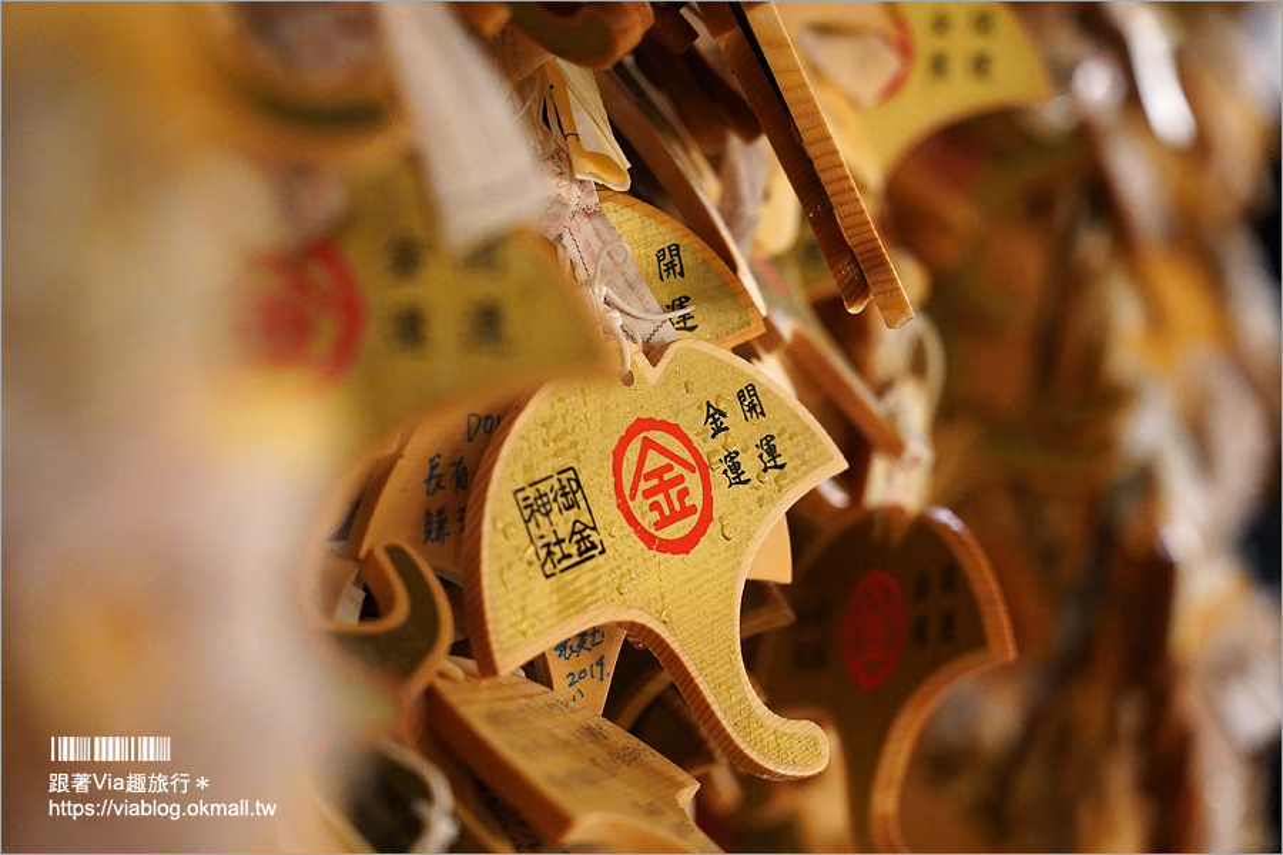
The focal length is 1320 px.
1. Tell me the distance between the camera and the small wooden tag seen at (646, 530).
Around 29.2 cm
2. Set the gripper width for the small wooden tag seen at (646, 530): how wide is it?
Around 9.0 cm
